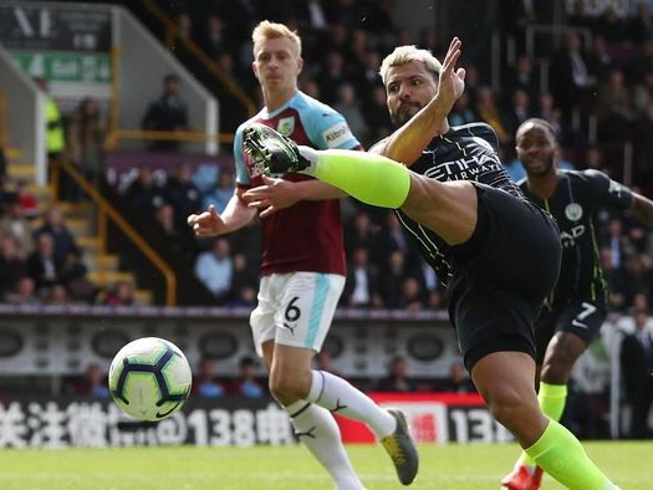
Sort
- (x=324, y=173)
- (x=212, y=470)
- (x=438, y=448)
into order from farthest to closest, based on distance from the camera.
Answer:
1. (x=438, y=448)
2. (x=212, y=470)
3. (x=324, y=173)

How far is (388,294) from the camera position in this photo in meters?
23.8

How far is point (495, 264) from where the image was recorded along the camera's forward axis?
7.66 meters

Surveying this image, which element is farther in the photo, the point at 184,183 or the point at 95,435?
the point at 184,183

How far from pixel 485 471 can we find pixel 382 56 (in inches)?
667

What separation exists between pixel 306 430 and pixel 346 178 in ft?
9.07

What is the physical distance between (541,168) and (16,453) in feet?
26.6

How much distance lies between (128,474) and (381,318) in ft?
32.6

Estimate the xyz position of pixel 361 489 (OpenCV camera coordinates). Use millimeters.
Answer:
(186, 1303, 9498)

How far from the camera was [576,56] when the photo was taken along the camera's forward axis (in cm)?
3025

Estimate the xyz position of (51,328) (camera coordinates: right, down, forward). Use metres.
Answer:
(-3.37, 1.03, 21.87)

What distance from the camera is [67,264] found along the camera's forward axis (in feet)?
74.7

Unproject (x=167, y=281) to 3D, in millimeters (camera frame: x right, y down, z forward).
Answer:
(-2106, 485, 23606)

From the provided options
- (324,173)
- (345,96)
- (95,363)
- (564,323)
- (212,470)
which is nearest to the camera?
(324,173)

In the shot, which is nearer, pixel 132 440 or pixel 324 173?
pixel 324 173

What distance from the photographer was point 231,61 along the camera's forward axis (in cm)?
2844

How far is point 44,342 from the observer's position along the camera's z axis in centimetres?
2183

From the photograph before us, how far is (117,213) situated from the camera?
24.7 metres

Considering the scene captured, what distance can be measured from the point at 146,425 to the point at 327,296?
10935mm

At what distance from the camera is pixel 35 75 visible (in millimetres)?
28371

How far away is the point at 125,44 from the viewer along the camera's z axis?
28.7m

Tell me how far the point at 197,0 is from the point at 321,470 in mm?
17079

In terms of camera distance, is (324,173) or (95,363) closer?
(324,173)
